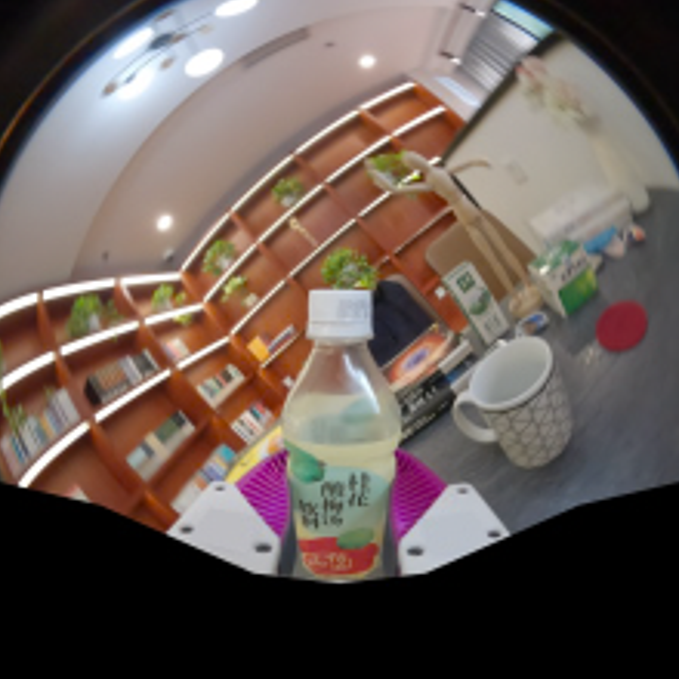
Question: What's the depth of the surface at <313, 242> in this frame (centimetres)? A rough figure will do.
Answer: I'd estimate 229 centimetres.

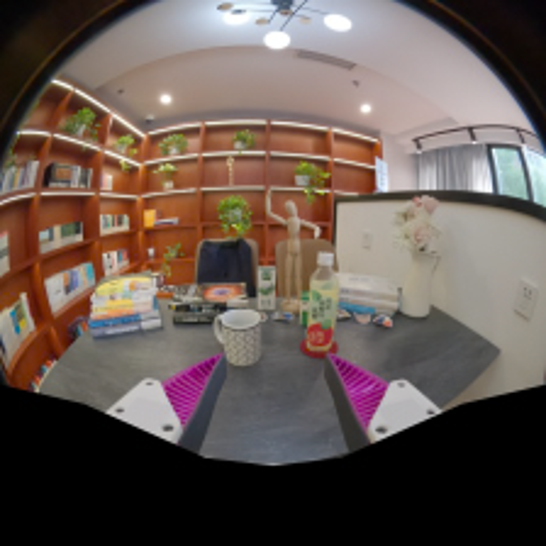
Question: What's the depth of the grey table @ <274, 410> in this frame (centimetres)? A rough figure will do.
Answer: I'd estimate 28 centimetres.

